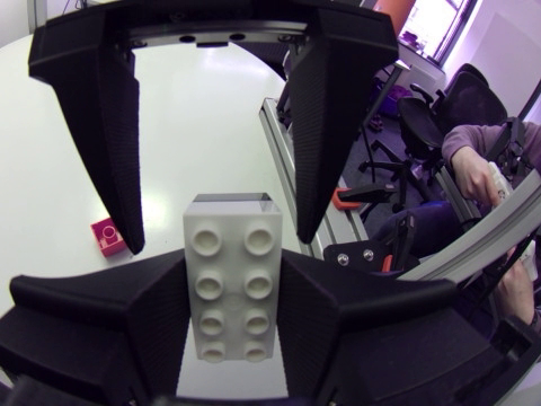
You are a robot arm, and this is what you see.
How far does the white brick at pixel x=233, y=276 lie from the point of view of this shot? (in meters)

About 0.083 metres.

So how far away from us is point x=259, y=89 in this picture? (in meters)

About 0.495 metres.

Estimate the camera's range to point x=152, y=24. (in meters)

About 0.068 metres.

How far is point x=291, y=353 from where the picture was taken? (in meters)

About 0.070 metres.

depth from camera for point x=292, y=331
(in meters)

About 0.071 metres.

